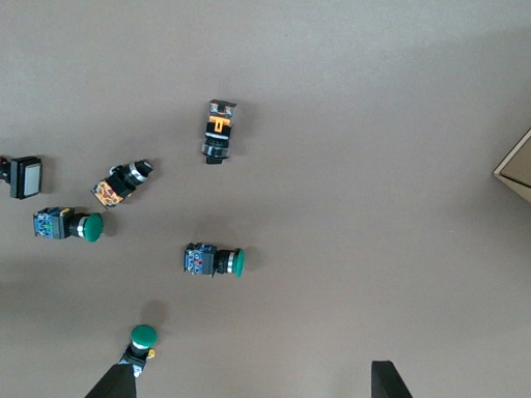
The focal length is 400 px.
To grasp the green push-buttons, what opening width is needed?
4.0 centimetres.
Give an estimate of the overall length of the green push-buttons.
8.2 centimetres.
